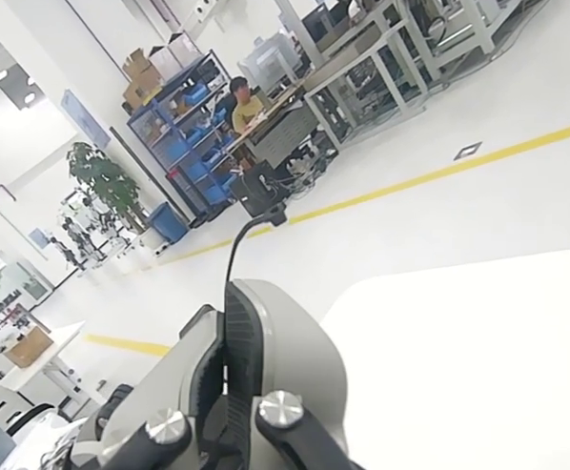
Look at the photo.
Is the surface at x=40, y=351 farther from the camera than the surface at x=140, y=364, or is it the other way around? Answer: the surface at x=140, y=364
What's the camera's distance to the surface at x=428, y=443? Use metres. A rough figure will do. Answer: 0.4 meters
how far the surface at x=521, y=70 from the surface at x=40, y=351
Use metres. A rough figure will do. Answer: 3.6 meters
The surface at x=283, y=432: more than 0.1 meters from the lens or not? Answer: no
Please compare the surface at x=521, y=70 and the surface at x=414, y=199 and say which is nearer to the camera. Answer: the surface at x=414, y=199
